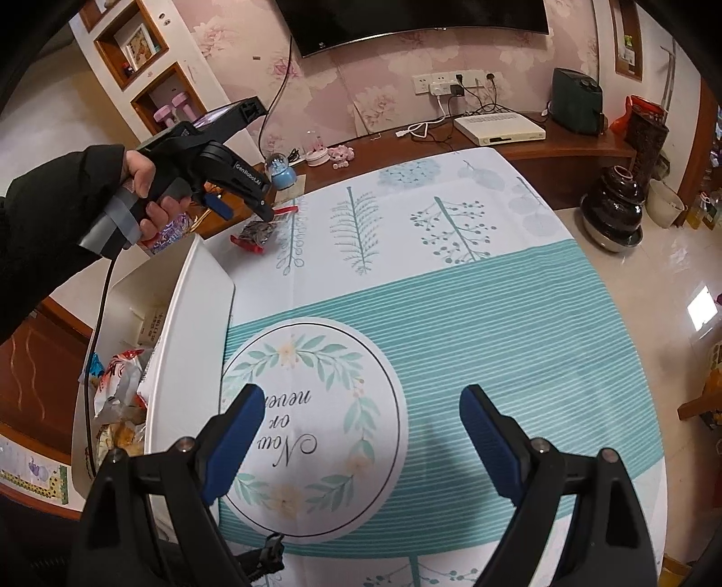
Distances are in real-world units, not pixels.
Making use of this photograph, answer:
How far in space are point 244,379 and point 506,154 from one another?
1.03 m

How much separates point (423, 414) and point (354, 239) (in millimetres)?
196

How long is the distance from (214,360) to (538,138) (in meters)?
1.21

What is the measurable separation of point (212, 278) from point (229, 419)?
0.23 m

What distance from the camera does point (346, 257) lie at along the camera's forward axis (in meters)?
0.29

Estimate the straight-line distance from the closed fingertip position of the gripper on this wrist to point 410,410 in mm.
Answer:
79

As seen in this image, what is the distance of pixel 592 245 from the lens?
873 millimetres

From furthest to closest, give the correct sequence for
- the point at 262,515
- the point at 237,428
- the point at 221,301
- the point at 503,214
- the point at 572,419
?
the point at 221,301 → the point at 503,214 → the point at 262,515 → the point at 572,419 → the point at 237,428

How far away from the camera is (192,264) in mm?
235

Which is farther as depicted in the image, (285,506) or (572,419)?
(285,506)

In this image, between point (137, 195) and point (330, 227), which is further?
point (330, 227)

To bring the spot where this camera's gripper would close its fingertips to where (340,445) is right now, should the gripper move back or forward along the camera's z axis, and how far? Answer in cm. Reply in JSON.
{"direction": "forward", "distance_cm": 6.2}

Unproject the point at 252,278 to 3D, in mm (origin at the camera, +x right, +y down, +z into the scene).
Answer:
(-134, -39, 316)

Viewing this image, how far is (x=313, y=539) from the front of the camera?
155 mm

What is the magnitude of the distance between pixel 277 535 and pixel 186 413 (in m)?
0.13

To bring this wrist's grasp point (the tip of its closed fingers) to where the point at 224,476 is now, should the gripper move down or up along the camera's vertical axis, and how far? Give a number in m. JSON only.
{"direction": "down", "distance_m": 0.019}

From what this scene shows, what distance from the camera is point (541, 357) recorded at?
0.18m

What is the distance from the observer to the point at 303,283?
11.22 inches

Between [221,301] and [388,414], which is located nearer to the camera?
[388,414]

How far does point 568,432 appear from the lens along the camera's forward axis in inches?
5.59

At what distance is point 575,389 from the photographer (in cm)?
15.5

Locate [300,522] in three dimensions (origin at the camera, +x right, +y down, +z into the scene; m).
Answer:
(-0.048, 0.164, 0.165)

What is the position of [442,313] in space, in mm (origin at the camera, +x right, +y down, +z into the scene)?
(67, 2, 222)

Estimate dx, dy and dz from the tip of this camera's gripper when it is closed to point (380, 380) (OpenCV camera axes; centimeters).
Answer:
(1.3, 1.7, 8.0)

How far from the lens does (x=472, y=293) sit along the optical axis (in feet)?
0.73

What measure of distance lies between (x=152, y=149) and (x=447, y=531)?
376 mm

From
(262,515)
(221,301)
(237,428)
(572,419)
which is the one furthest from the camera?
(221,301)
